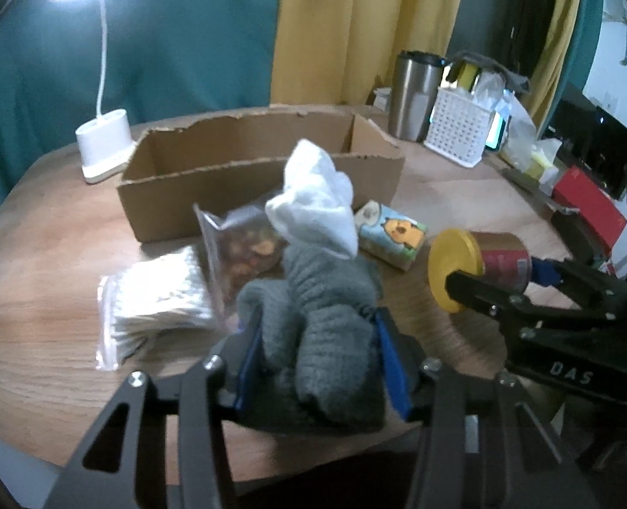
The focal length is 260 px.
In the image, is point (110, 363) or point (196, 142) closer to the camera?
point (110, 363)

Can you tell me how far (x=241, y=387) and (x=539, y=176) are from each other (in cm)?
57.3

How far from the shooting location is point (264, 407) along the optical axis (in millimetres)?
86

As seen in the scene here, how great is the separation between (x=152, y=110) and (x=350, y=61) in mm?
436

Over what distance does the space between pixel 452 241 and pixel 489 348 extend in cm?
10.2

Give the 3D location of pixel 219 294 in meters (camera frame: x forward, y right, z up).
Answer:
(0.178, -0.068, -0.029)

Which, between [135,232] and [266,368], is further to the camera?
[135,232]

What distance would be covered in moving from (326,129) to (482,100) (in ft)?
0.852

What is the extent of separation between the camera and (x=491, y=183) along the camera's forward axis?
35.1 centimetres

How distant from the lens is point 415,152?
388 mm

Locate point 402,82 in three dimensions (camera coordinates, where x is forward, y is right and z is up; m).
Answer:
(0.347, 0.145, 0.285)

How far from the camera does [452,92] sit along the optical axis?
0.317 metres

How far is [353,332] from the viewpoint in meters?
0.096

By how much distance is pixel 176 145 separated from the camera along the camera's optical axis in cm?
25.1

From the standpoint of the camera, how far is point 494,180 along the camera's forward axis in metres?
0.363

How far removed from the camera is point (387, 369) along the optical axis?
88 mm

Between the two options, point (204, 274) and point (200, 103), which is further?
point (200, 103)

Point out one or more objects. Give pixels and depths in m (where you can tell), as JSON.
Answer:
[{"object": "wooden table", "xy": [44, 237]}, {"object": "open cardboard box", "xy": [253, 165], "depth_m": 0.183}, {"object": "cartoon tissue pack", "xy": [392, 233], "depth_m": 0.211}, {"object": "snack bag", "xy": [245, 246], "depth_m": 0.177}]
